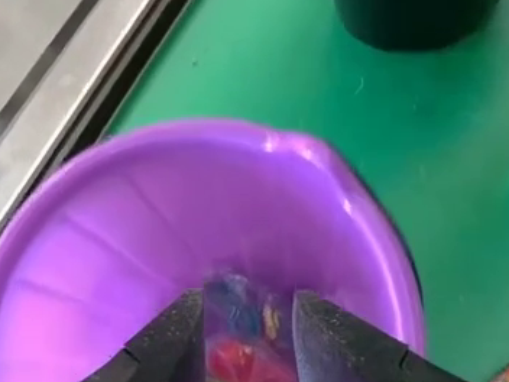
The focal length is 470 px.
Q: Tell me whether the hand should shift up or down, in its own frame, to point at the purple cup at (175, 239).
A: down
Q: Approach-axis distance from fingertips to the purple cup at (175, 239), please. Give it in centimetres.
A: 13.7 centimetres
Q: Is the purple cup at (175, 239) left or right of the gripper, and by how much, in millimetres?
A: 28 millimetres left
